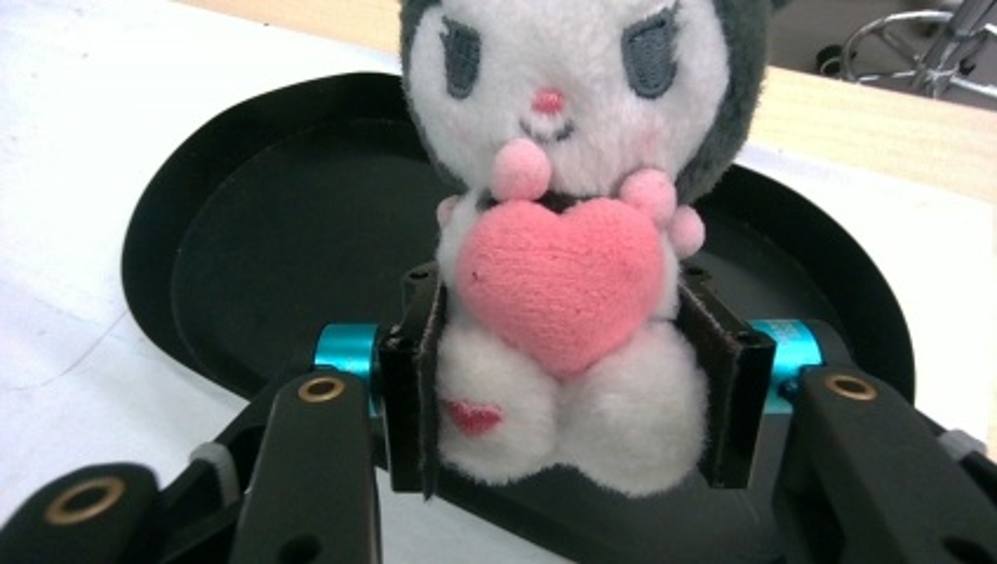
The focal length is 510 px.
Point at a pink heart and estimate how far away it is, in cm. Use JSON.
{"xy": [558, 273], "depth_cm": 7.5}
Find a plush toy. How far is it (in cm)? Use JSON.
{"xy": [584, 99], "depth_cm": 7.9}
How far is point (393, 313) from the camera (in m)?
0.21
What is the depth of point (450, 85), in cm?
8.3
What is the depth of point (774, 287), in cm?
20.0
